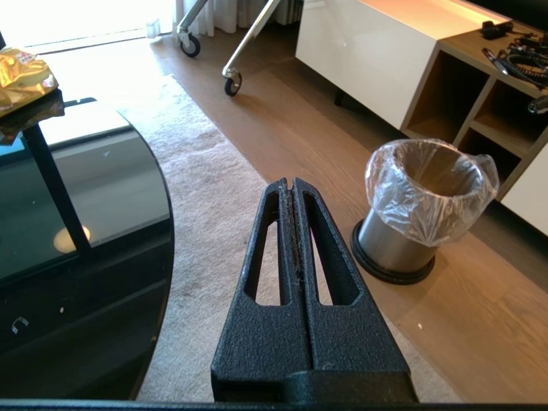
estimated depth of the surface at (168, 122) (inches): 54
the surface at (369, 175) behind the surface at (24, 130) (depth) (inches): 13
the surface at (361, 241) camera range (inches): 40
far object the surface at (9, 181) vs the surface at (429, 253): surface at (429, 253)
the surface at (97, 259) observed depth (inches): 16
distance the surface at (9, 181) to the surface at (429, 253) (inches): 35
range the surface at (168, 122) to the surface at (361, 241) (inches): 33
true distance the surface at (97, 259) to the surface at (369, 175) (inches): 25
